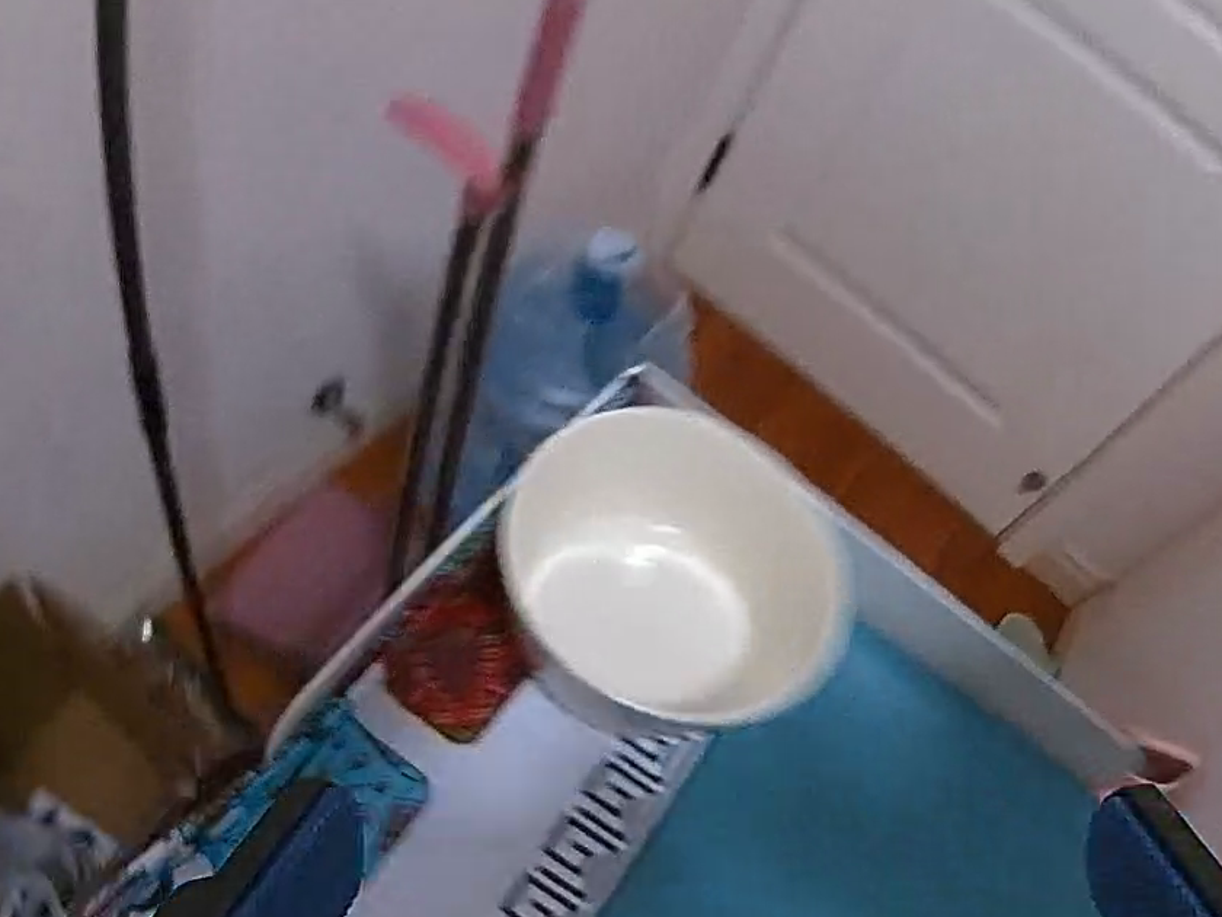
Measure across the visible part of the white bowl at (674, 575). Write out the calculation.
Actual size ≈ 11.7 cm
Edges: (511, 600), (837, 535)
Size in pixels = √((837 - 511)² + (600 - 535)²) = 332 px
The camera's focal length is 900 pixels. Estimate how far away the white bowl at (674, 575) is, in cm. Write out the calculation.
Depth = focal length × actual size / size in pixels = 900 × 11.7 / 332 = 31.7 cm
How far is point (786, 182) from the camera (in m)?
1.388
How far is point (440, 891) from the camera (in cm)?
27.1
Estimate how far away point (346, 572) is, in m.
1.050
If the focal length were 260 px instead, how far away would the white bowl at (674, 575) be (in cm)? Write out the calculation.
Depth = focal length × actual size / size in pixels = 260 × 11.7 / 332 = 9.2 cm
